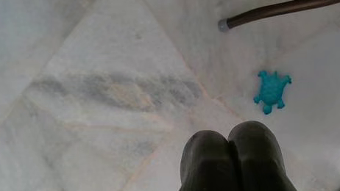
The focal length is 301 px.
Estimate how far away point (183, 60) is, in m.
0.660
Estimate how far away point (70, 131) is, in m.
0.673
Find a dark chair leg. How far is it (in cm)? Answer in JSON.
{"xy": [323, 0], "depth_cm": 50.1}
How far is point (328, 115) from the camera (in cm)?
63.6
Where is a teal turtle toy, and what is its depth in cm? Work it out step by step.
Location: (272, 89)
Edges: (268, 114), (276, 71)
Apparent span = sqrt((276 - 268)^2 + (114 - 71)^2) = 44 px
True span: about 9.2 cm
Distance = focal length * true span / apparent span = 301 * 9.2 / 44 = 62.9 cm
